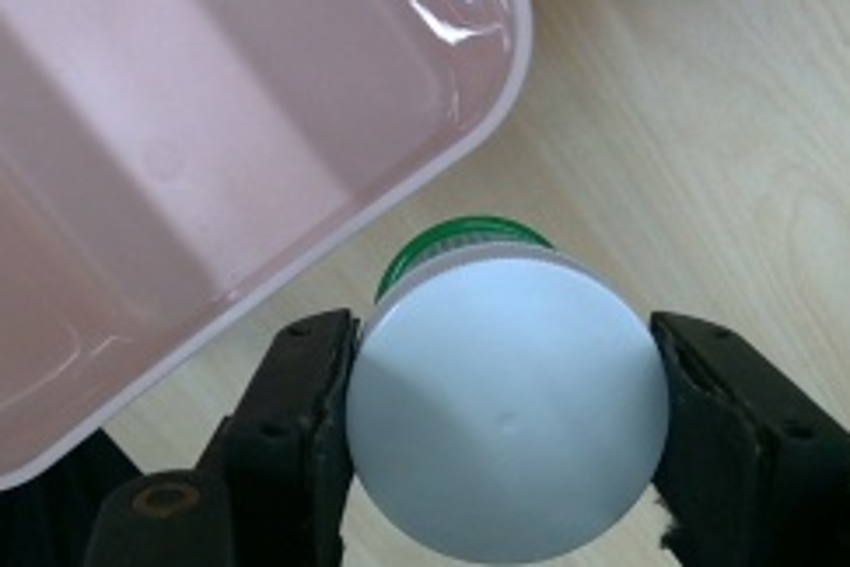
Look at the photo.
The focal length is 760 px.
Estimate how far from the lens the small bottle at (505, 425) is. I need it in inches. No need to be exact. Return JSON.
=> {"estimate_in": 4}
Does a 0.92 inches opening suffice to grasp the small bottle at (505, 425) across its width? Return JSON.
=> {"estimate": false}
